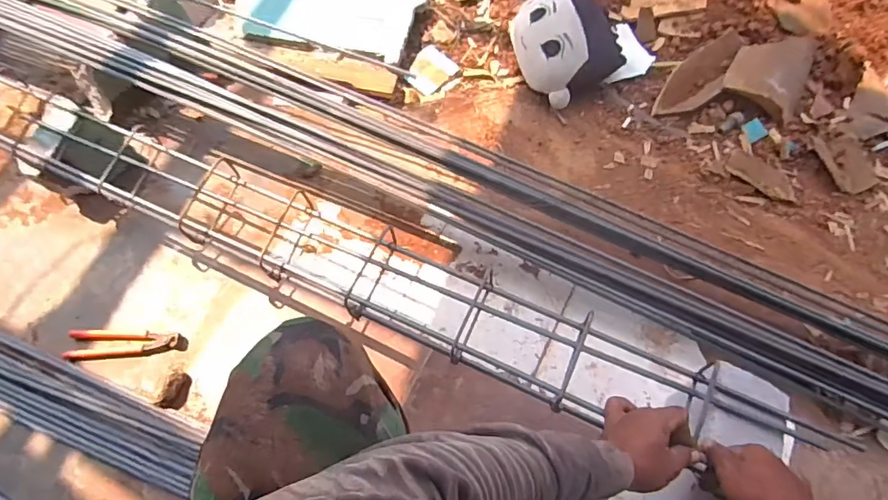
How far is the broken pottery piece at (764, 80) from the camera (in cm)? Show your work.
Edge pixels: (809, 37), (775, 121)
Actual size ≈ 21.3 cm
Size in pixels = √((809 − 775)² + (121 − 37)²) = 91 px
Focal length ≈ 470 px
Depth = focal length × actual size / size in pixels = 470 × 21.3 / 91 = 110.0 cm
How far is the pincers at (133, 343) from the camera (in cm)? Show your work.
Edge pixels: (62, 354), (188, 346)
Actual size ≈ 24.7 cm
Size in pixels = √((188 − 62)² + (354 − 346)²) = 126 px
Depth = focal length × actual size / size in pixels = 470 × 24.7 / 126 = 92.1 cm
